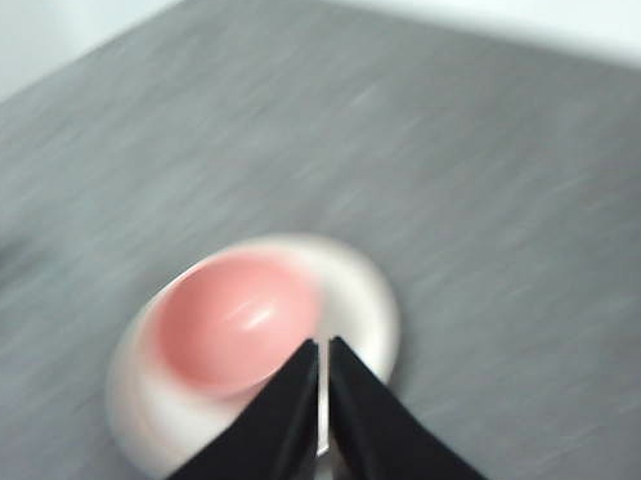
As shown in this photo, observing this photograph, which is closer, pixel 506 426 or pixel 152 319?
pixel 506 426

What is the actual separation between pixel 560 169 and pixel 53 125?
59.7cm

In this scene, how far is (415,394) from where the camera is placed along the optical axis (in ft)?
1.36

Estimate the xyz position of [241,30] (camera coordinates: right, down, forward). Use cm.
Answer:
(-11.8, -31.4, 85.9)

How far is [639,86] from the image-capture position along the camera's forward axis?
64.3cm

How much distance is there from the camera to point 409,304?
0.47 m

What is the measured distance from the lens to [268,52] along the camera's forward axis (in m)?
0.80

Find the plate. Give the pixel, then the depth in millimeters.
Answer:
[362, 299], 460 millimeters

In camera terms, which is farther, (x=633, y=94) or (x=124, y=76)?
(x=124, y=76)

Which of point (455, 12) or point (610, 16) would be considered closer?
point (610, 16)

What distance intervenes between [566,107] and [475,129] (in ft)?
0.34

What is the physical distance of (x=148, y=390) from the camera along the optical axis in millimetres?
434

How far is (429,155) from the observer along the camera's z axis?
1.990ft

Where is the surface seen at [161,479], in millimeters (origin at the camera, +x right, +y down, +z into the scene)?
(-106, 159, 395)

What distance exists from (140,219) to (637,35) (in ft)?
1.91

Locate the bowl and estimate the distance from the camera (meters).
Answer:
[227,321], 0.461 meters

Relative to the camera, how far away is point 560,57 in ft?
2.30

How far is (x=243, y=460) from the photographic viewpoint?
7.8 cm

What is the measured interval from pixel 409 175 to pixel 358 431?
51.7 centimetres
